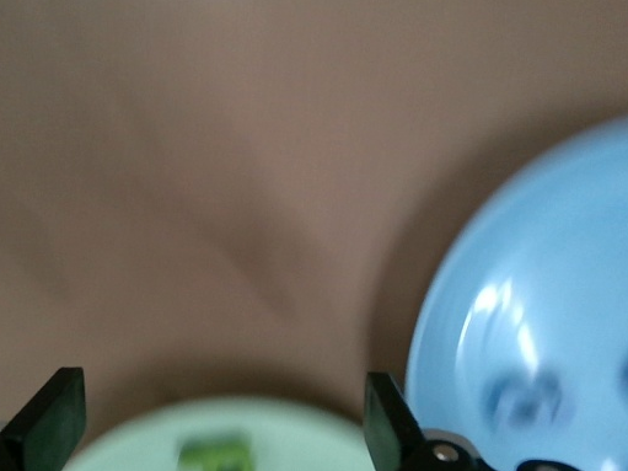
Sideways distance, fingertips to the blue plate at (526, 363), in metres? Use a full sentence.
The arm's lateral step to align the jaws with the blue plate at (526, 363) is 0.126 metres right.
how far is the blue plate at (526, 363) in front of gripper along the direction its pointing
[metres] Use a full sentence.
Counting only the direction the gripper points, the blue plate at (526, 363) is ahead of the jaw tips by 0.038 metres.
